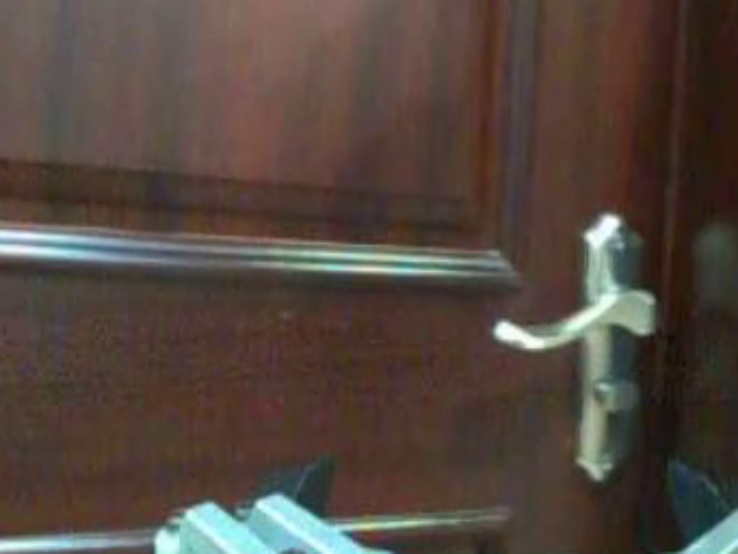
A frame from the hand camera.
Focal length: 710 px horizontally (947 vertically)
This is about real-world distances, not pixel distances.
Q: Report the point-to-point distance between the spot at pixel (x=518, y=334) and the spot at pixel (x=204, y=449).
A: 0.212 metres
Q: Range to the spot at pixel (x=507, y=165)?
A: 0.493 metres
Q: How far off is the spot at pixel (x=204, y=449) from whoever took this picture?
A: 0.478 metres
